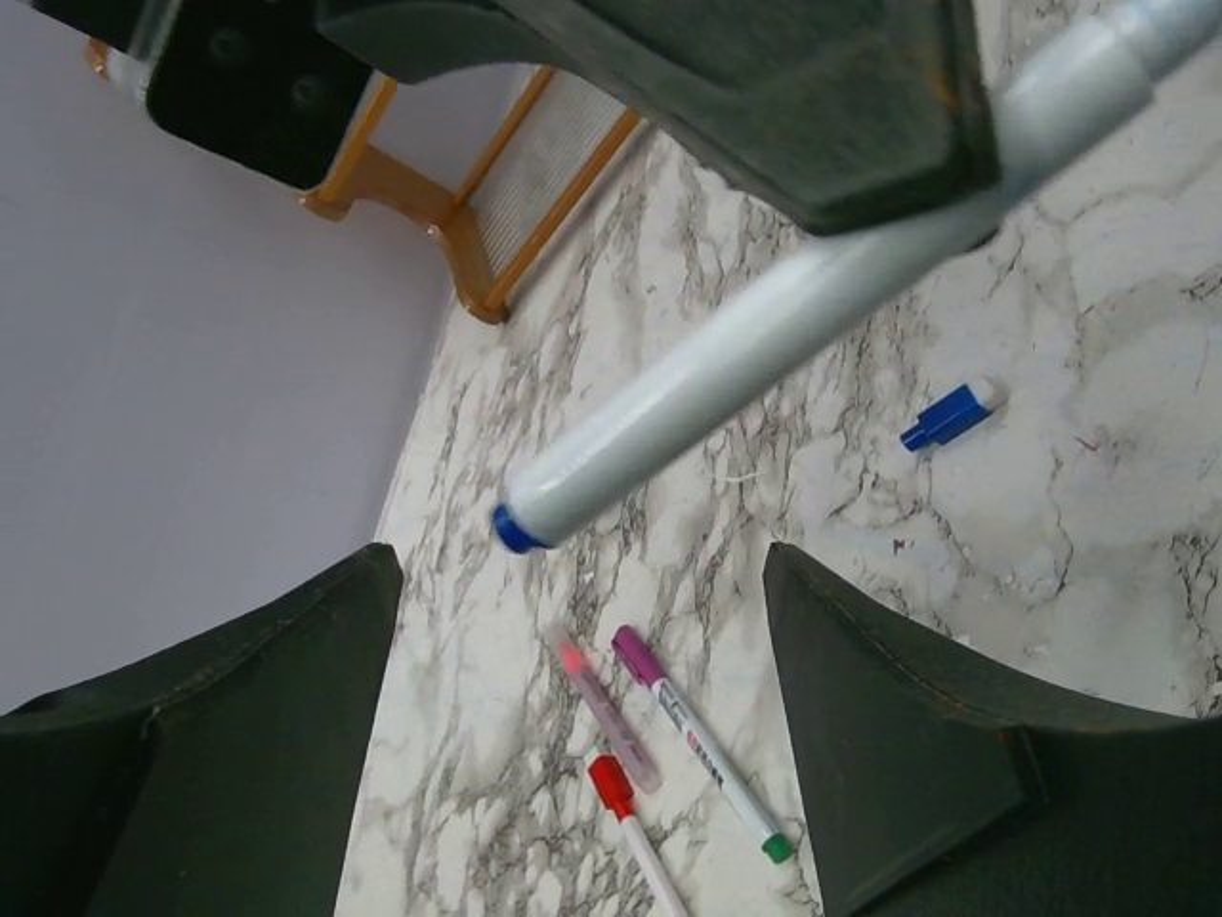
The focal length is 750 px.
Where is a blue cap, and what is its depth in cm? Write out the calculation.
Position in the image: (948, 419)
Edge pixels: (907, 446), (977, 399)
Size in the image = √((977 − 907)² + (446 − 399)²) = 84 px
Actual size ≈ 3.2 cm
Depth = focal length × actual size / size in the image = 750 × 3.2 / 84 = 28.6 cm
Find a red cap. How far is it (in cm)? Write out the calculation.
Position in the image: (608, 778)
Edge pixels: (598, 757), (627, 815)
Size in the image = √((627 − 598)² + (815 − 757)²) = 65 px
Actual size ≈ 3.1 cm
Depth = focal length × actual size / size in the image = 750 × 3.1 / 65 = 35.8 cm
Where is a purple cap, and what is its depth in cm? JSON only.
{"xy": [631, 648], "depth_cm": 39.0}
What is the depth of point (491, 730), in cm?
47.5
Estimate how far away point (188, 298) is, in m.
0.58
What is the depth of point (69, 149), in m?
0.53
